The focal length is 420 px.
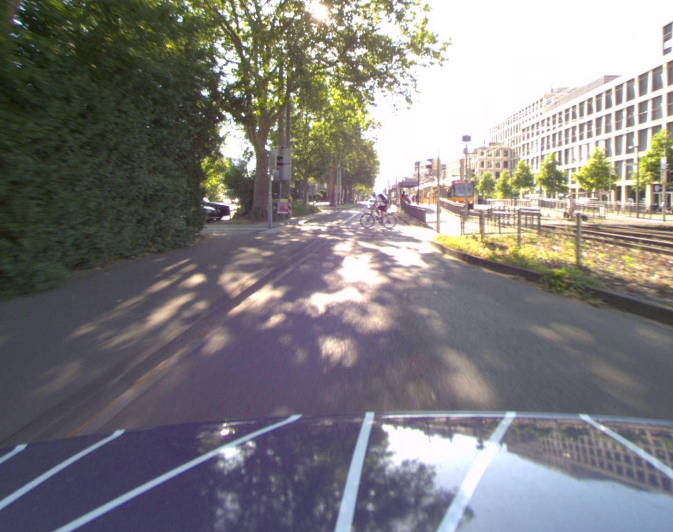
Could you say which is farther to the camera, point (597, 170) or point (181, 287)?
point (597, 170)

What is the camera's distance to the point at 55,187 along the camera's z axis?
20.0 ft

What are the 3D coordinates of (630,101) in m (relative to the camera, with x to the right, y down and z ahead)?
(41.25, -22.88, 52.44)

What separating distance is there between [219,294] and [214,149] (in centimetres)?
786

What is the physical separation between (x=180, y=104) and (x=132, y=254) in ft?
13.9

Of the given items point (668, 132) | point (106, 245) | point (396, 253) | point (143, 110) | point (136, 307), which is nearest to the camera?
point (136, 307)

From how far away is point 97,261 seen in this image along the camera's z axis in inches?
314

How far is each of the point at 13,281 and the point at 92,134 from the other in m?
2.59

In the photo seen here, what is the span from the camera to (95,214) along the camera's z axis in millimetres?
7772

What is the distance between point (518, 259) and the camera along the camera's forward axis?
9167 millimetres

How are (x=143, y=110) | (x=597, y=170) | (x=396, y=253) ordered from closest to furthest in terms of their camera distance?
(x=143, y=110) → (x=396, y=253) → (x=597, y=170)

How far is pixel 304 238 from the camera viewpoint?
50.7 ft

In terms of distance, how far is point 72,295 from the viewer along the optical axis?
6.61m

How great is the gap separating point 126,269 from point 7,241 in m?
2.82

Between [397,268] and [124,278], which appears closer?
[124,278]

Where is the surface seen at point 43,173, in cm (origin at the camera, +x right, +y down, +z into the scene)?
(-440, -143, 655)

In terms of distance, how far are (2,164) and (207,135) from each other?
7.38 meters

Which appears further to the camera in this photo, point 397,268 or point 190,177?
point 190,177

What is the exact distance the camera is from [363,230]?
19.2 m

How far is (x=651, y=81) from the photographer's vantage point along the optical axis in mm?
47947

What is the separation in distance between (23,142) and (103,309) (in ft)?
8.37

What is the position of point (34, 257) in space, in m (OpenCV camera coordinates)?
(-4.23, -0.18, 6.30)

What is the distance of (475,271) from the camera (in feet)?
28.6
